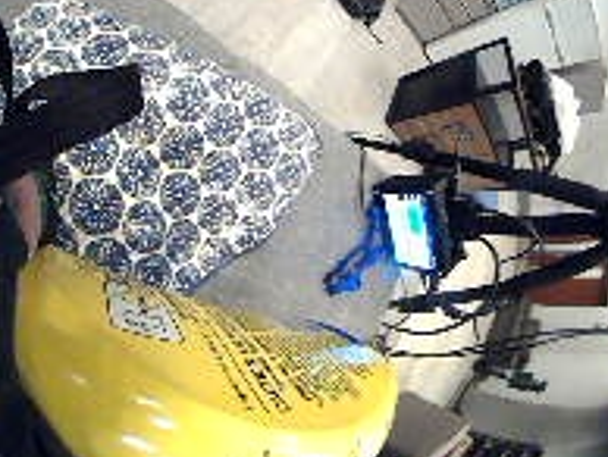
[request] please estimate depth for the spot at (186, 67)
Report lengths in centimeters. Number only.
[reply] 15
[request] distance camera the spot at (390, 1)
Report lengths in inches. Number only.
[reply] 44
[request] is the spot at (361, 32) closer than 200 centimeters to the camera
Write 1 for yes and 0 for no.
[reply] 1
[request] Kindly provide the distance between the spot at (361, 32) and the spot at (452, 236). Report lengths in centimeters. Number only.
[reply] 131
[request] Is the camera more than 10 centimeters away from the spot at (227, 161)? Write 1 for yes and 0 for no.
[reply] 1
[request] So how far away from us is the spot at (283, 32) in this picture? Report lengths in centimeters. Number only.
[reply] 77
